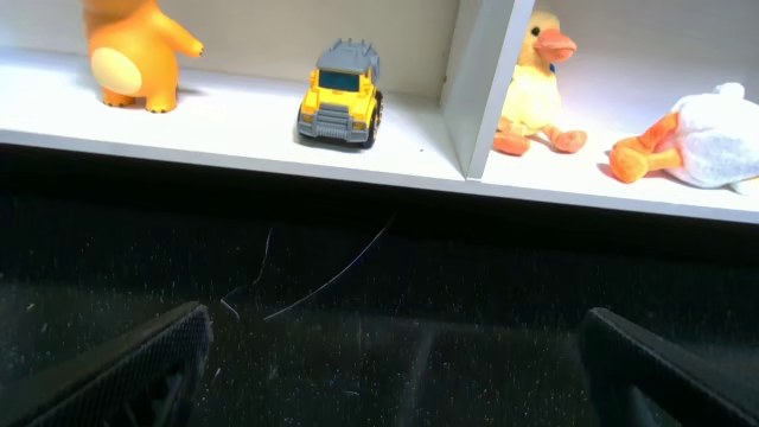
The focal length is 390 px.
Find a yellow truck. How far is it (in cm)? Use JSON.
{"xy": [340, 106], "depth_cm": 28.9}
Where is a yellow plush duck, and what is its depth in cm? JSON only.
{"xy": [530, 110], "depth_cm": 34.3}
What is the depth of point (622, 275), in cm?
37.4
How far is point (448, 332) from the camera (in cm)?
29.3
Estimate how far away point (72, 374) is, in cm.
6.0
